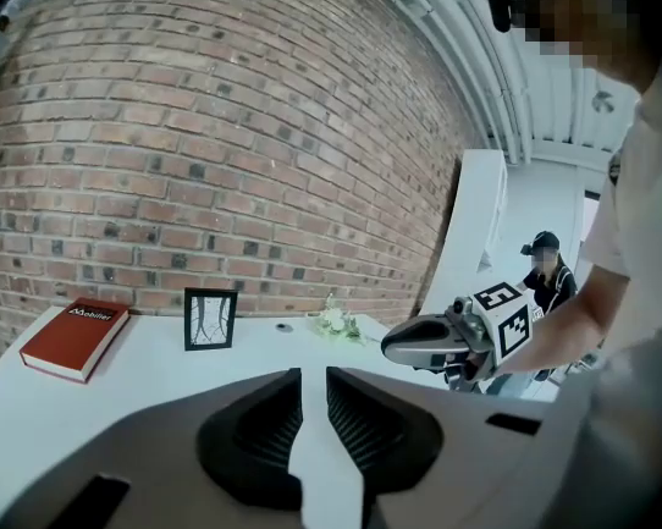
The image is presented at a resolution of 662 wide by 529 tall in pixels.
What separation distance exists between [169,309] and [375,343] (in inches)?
26.99

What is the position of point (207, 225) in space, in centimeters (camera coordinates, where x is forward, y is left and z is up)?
(41.7, 32.3, 10.7)

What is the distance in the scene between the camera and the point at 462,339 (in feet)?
0.65

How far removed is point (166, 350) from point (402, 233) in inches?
40.44

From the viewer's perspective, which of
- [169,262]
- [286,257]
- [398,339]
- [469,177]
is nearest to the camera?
[398,339]

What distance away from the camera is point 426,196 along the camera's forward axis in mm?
983

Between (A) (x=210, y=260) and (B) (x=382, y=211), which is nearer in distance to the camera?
(A) (x=210, y=260)

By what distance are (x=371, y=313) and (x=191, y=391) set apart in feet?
2.84

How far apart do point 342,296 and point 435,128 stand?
43.48 inches

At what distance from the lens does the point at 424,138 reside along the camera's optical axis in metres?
0.85

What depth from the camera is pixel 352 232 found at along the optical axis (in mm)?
723

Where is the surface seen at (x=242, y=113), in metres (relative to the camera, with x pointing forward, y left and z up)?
(0.383, 0.224, 0.412)

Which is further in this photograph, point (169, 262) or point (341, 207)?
point (341, 207)

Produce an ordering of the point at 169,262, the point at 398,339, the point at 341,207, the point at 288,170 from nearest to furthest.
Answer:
the point at 398,339, the point at 169,262, the point at 288,170, the point at 341,207

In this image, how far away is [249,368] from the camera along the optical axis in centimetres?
35.3

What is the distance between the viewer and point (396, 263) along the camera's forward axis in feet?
3.17

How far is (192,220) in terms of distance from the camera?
0.39 m

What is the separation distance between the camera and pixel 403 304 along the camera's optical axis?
1.15 m

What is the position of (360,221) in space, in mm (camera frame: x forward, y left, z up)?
(734, -121, 172)

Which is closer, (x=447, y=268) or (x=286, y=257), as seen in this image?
(x=286, y=257)

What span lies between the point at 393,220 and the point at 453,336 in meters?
0.73

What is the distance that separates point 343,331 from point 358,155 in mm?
629

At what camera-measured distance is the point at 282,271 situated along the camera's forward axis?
58.9cm
